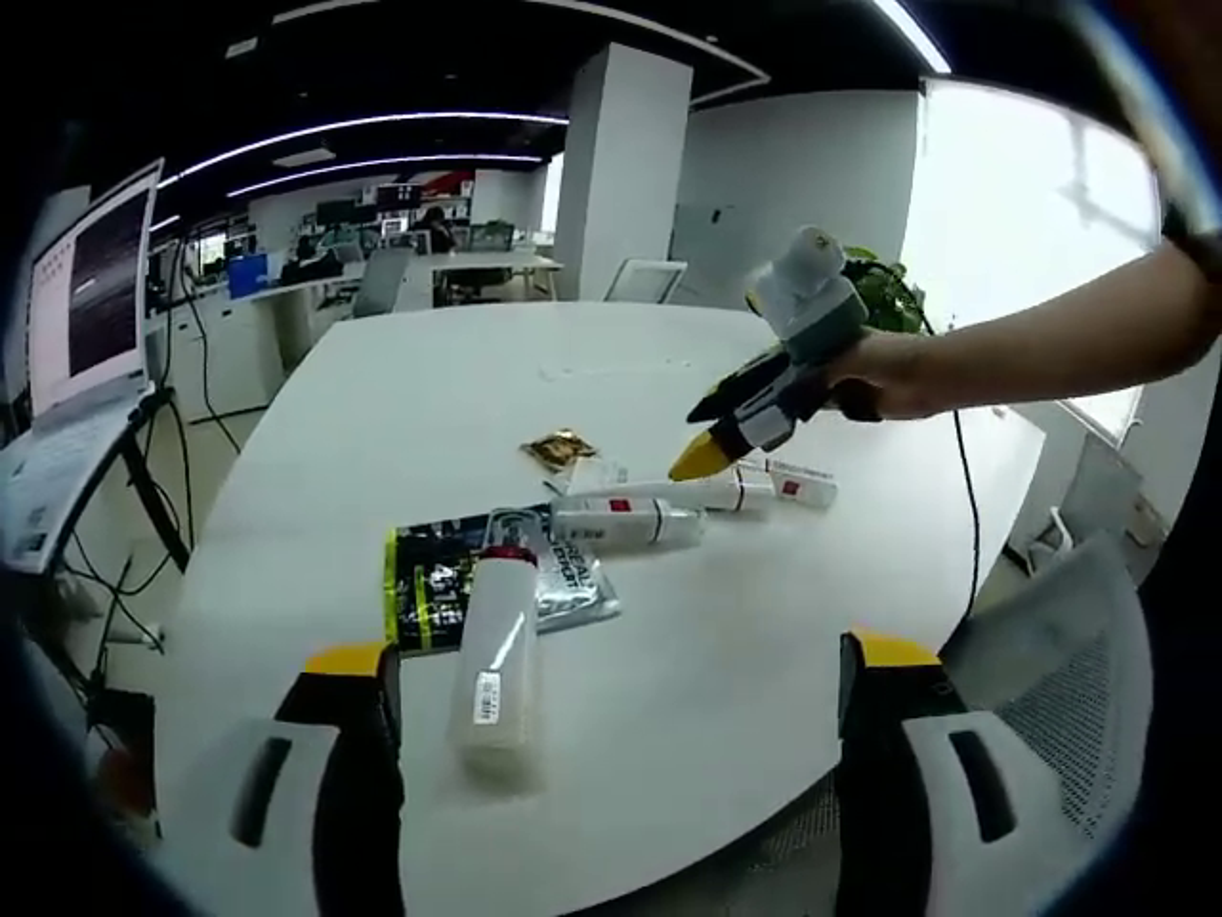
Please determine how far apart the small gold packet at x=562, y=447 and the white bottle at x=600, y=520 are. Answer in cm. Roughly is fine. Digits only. 15
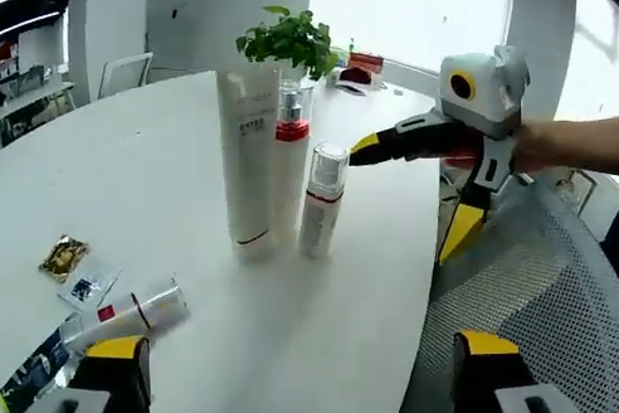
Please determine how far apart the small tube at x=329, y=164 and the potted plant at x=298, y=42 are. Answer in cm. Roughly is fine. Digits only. 82
